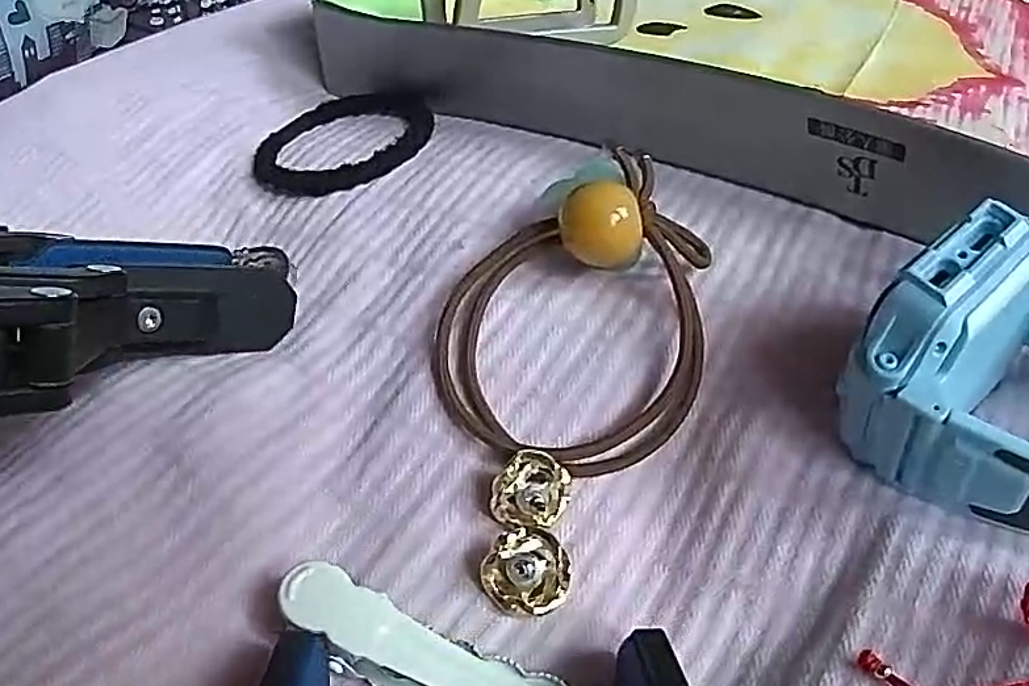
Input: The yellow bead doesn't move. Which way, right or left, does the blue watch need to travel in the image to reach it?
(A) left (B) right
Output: A
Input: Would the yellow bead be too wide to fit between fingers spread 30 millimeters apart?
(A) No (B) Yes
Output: A
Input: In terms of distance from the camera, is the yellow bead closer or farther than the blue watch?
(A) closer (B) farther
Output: B
